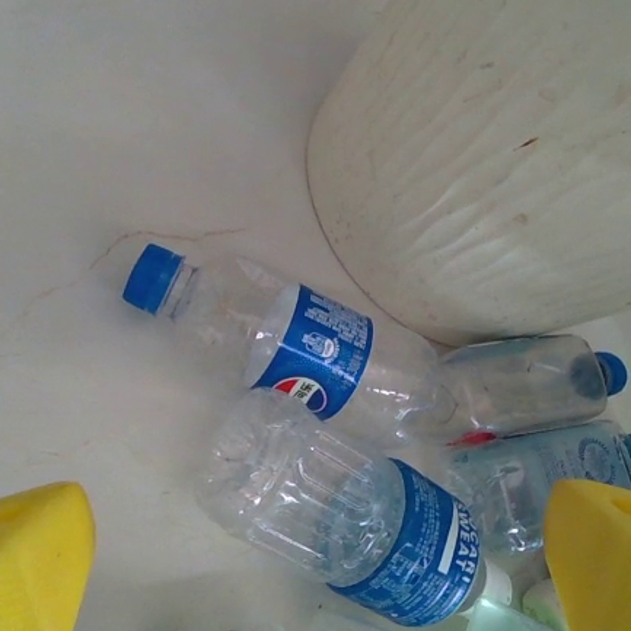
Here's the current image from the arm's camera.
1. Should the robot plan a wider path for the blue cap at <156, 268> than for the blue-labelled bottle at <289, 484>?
no
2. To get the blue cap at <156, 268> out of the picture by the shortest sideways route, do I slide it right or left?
left
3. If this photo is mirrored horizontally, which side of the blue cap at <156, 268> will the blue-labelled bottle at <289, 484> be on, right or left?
left
